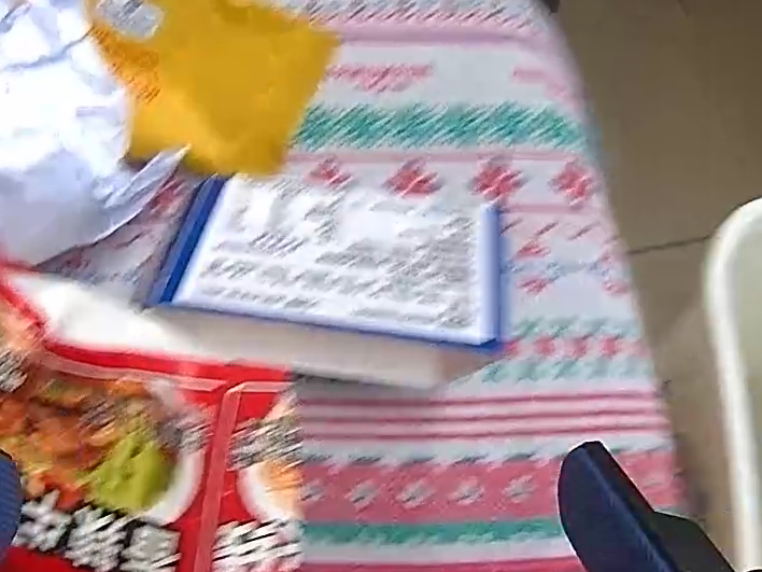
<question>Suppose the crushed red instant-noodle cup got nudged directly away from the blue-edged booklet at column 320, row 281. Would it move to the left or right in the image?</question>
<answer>left</answer>
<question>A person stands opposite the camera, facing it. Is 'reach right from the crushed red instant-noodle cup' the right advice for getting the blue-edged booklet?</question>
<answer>no</answer>
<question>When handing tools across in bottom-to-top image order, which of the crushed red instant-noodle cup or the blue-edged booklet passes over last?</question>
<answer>the blue-edged booklet</answer>
